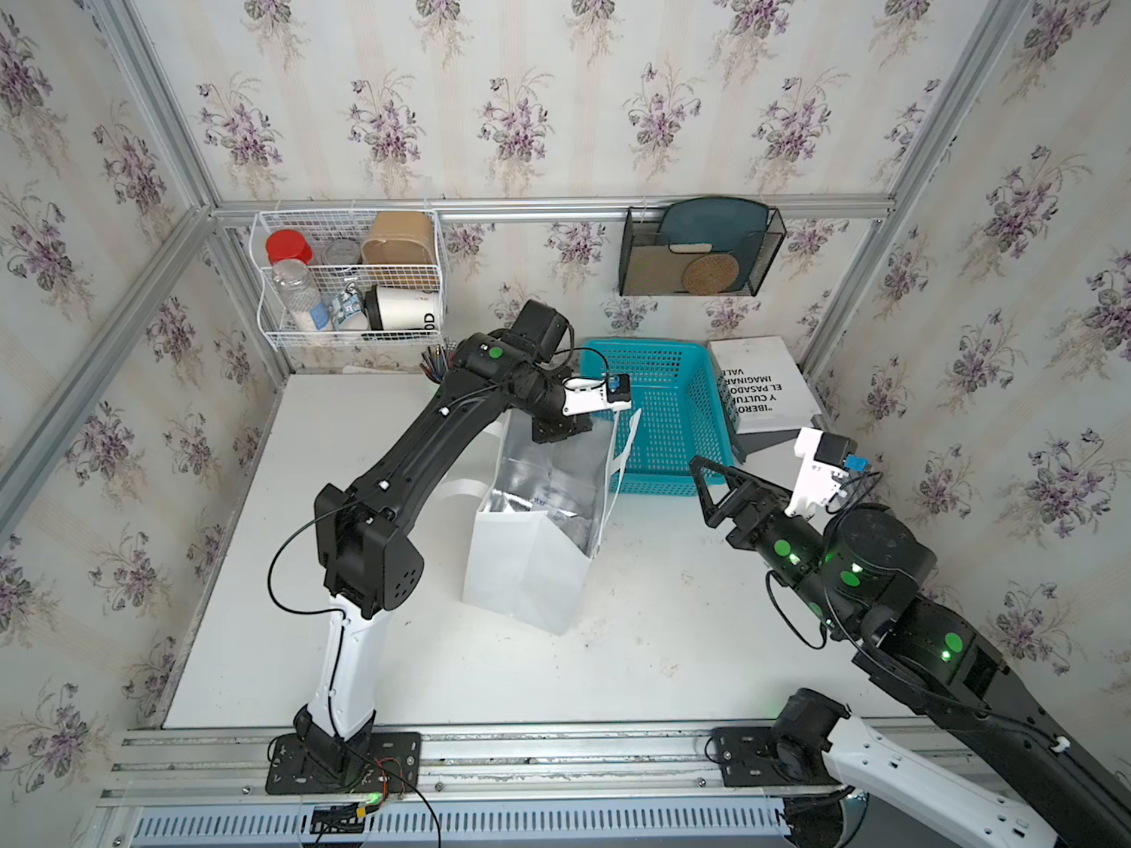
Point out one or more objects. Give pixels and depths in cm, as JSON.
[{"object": "clear plastic bottle", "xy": [298, 297], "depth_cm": 93.3}, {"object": "red lid jar", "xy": [283, 244], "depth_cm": 94.0}, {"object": "round cork coaster", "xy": [703, 274], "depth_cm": 99.3}, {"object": "teal plate in organizer", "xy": [719, 226], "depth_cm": 94.5}, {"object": "white book with text", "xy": [766, 388], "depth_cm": 108.7}]
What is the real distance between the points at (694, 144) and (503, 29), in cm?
35.5
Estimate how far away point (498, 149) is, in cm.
92.5
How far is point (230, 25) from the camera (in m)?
0.772
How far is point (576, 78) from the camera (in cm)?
84.4
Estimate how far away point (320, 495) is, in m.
0.526
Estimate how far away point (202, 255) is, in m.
0.976
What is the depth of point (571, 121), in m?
0.891
